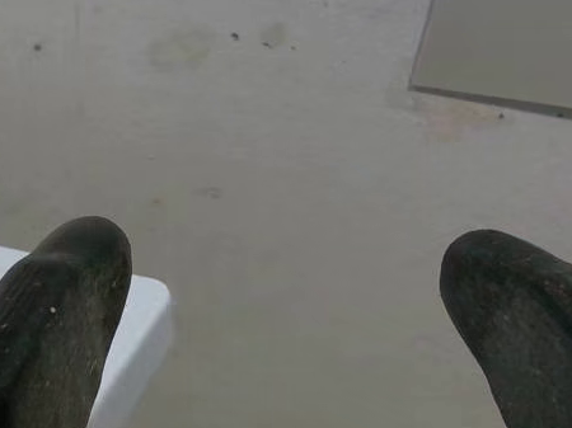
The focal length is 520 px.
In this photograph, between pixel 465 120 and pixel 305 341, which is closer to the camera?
pixel 465 120

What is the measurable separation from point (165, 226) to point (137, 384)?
305mm

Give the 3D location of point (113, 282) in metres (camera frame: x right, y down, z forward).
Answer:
(-0.031, 0.012, 0.091)

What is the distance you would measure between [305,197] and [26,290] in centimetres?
51.2

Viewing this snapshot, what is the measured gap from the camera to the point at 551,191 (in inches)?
20.84

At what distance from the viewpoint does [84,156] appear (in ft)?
1.964

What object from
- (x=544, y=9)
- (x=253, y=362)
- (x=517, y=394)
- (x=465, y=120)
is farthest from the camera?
(x=253, y=362)

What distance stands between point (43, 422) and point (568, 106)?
20.95 inches

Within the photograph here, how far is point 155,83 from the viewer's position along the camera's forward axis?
547 mm

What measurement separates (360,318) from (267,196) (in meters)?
0.187

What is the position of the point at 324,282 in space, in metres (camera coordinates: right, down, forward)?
(0.045, 0.081, 0.618)

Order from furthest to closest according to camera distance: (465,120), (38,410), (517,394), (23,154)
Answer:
(23,154)
(465,120)
(517,394)
(38,410)

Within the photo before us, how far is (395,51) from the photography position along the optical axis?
0.496 meters

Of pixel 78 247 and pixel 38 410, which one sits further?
pixel 78 247

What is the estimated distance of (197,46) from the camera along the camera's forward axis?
52.4 cm

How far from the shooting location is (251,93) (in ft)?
1.759

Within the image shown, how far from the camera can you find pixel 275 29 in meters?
0.506

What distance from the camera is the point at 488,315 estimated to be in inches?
3.54

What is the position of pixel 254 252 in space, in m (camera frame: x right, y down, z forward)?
(-0.037, 0.045, 0.617)

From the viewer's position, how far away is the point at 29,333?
63 millimetres

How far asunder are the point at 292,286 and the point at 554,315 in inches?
22.08

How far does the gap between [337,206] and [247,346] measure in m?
0.235

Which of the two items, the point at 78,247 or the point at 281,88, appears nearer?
the point at 78,247
